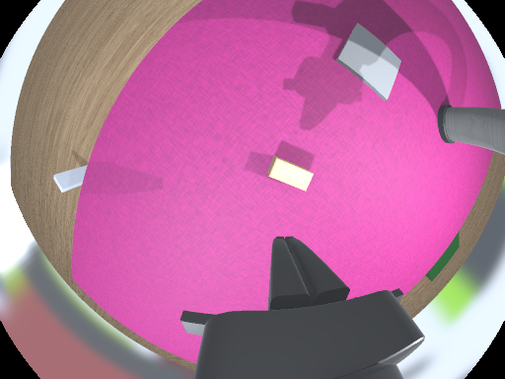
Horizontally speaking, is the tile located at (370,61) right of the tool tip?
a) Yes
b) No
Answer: a
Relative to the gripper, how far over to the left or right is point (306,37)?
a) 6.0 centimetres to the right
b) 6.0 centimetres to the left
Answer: a
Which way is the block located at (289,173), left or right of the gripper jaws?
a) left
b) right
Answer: b
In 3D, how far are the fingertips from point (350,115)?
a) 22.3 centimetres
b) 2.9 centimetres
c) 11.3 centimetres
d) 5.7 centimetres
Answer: a
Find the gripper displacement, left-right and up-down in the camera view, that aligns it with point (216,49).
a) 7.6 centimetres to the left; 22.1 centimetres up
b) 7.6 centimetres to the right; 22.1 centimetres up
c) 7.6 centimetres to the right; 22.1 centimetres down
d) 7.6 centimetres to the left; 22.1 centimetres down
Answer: a
